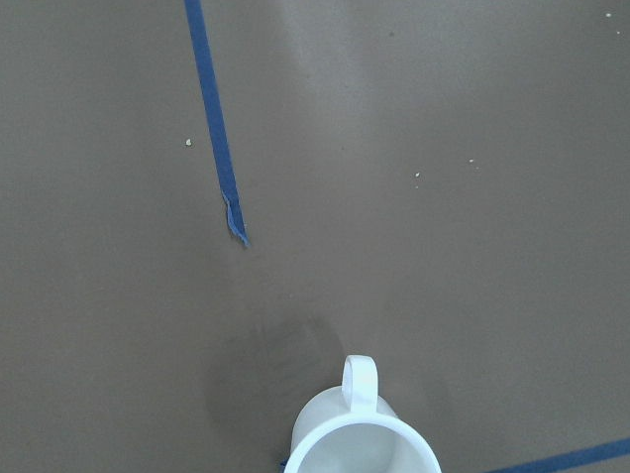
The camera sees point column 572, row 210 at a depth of 31 cm.
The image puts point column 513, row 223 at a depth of 30 cm.
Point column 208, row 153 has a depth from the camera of 30 cm.
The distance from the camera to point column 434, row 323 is 30 cm.
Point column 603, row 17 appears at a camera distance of 32 cm.
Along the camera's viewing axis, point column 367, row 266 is 30 cm out.
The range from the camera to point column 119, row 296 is 28 cm.
